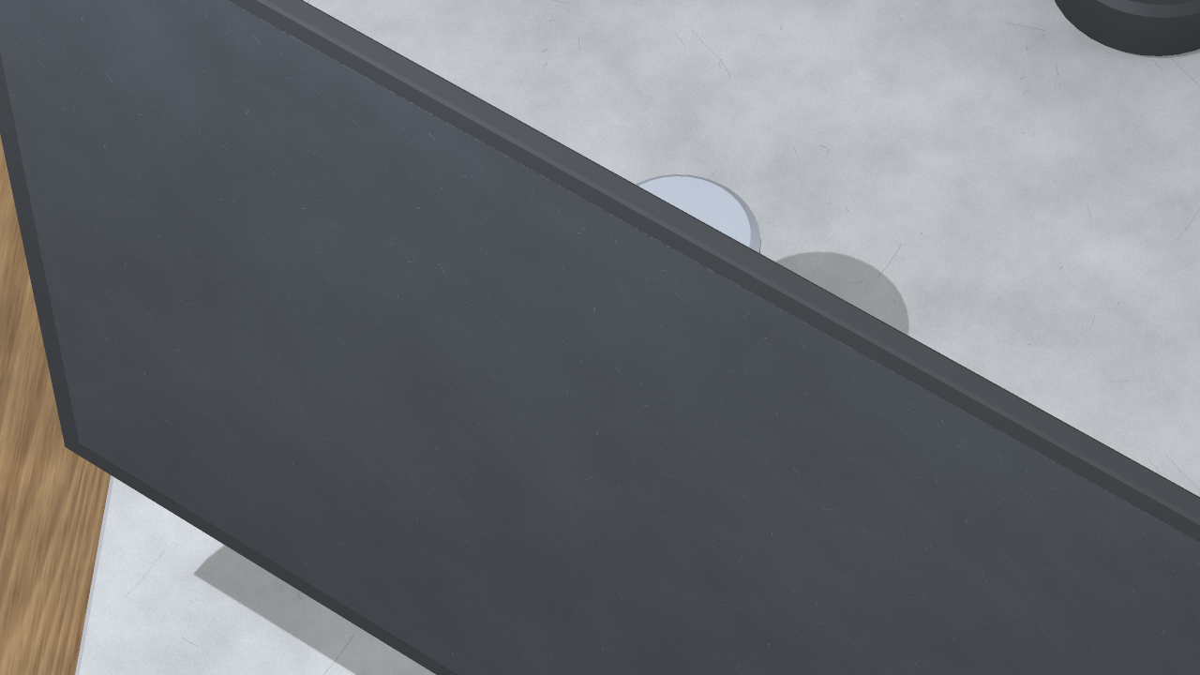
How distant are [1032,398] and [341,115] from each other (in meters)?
0.57

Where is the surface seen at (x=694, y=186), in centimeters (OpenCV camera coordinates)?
(3.8, -6.1, 172.3)

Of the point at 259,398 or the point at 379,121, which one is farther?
the point at 259,398

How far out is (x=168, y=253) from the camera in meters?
1.46

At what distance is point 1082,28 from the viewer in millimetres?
1916

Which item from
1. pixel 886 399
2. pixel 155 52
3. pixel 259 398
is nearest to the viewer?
pixel 886 399

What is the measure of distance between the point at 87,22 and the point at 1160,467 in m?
0.60

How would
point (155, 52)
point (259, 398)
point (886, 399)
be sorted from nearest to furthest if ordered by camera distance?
1. point (886, 399)
2. point (155, 52)
3. point (259, 398)

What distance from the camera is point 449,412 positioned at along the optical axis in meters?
1.41

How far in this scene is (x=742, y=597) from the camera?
1.38 metres

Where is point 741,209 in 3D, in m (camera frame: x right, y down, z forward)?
(0.057, -0.051, 1.716)

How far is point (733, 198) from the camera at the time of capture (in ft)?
5.64

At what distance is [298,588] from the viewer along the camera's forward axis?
1589 mm

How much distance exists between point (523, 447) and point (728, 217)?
13.25 inches

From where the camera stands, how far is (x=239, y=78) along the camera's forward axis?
4.384 ft

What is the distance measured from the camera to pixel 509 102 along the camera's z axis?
6.247 feet

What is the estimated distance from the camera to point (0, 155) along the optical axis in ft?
8.86

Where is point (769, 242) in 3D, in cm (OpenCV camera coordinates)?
(7.4, -4.1, 185.8)

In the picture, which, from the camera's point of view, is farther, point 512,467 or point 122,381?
point 122,381

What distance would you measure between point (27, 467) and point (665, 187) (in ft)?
3.05

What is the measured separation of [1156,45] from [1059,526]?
710 millimetres

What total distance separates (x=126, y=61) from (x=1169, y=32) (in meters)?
0.66

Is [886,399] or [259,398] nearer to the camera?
[886,399]
